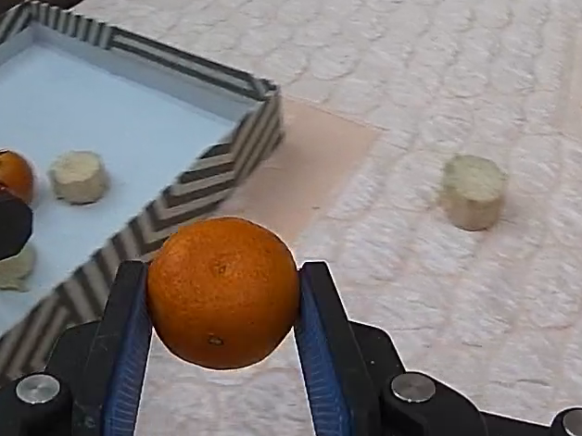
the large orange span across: 1.2 in
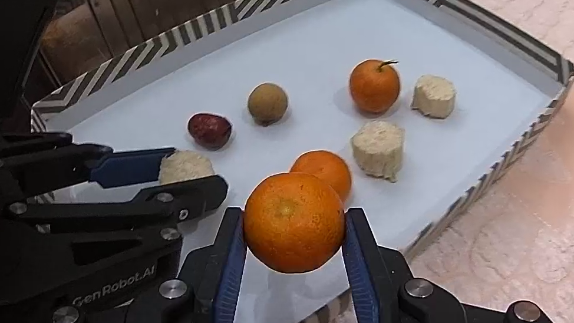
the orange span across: 1.3 in
